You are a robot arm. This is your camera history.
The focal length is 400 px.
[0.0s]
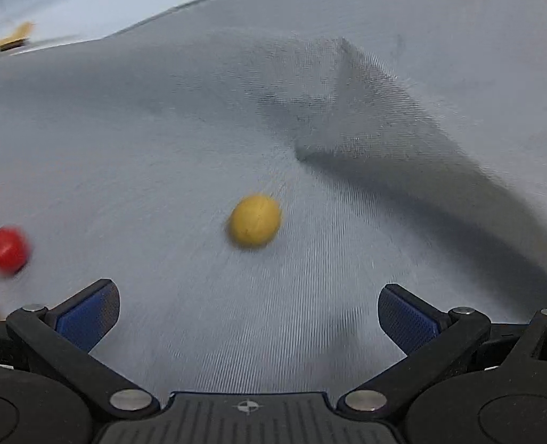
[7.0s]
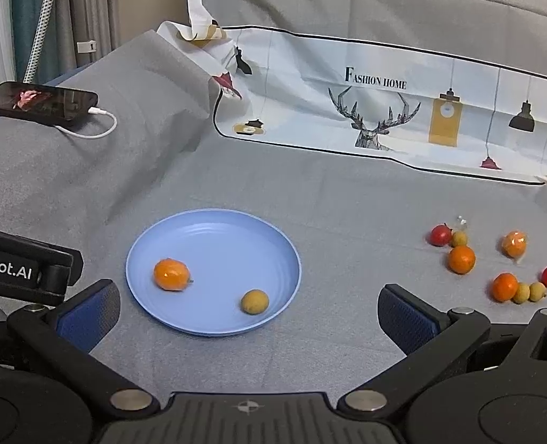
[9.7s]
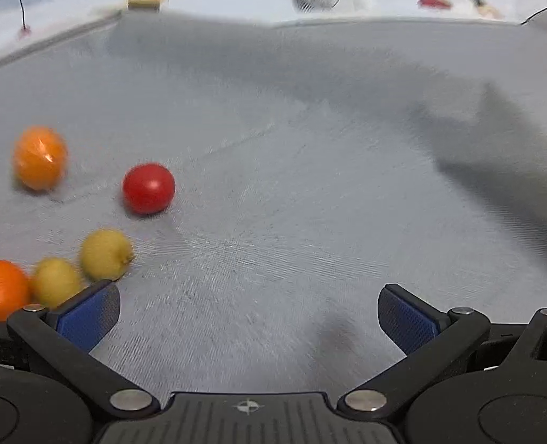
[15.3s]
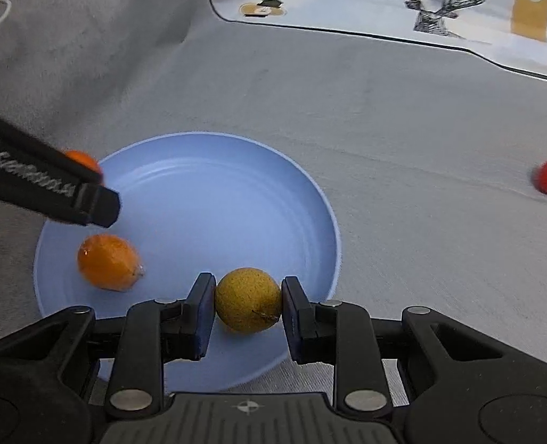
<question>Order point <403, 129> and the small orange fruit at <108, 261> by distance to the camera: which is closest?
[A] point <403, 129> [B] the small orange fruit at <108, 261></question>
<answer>[B]</answer>
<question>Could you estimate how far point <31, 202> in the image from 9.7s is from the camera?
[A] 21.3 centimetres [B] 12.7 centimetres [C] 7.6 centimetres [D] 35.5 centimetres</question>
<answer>[A]</answer>
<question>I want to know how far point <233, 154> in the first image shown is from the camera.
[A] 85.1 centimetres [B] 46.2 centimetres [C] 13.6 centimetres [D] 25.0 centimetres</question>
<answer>[D]</answer>
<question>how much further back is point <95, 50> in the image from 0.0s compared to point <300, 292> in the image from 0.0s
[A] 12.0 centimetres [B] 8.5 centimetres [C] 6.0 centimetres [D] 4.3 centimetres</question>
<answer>[B]</answer>
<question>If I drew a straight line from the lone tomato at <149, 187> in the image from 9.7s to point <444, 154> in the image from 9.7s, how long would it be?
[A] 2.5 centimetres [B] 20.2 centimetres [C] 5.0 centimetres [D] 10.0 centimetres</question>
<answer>[B]</answer>
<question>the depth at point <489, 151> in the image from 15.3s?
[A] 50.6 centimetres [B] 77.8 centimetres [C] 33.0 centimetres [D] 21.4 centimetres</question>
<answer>[C]</answer>
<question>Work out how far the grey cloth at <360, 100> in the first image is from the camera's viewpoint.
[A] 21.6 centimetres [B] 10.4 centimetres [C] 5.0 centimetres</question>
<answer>[A]</answer>
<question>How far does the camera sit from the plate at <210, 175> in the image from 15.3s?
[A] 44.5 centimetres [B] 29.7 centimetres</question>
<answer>[B]</answer>
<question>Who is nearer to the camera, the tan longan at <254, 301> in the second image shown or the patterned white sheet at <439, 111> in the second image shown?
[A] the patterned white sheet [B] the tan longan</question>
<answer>[B]</answer>
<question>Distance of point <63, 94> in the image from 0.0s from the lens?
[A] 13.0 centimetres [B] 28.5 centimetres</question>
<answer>[B]</answer>
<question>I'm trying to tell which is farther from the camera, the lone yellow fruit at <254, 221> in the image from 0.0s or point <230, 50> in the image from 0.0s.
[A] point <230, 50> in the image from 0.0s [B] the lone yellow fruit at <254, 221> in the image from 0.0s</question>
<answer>[A]</answer>
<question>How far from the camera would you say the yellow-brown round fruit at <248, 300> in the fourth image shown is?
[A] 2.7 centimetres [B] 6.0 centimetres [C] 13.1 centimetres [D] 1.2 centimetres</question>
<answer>[C]</answer>
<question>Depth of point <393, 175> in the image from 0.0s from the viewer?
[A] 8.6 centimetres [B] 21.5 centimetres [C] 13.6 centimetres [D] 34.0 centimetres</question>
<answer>[B]</answer>
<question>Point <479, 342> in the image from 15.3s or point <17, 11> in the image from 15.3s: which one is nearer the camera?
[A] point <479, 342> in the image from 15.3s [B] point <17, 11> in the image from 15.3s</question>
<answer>[A]</answer>
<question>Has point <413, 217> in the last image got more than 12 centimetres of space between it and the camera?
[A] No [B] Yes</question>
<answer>[B]</answer>
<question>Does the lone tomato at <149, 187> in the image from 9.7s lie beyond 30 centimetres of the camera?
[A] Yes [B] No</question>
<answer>[B]</answer>
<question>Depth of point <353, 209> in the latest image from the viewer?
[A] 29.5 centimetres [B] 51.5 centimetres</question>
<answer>[A]</answer>
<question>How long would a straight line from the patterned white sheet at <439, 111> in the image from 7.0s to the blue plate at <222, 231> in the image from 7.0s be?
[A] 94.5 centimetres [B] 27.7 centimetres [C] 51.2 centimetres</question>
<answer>[C]</answer>
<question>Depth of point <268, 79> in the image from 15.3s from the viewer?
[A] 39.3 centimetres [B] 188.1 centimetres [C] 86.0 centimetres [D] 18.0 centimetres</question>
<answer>[A]</answer>
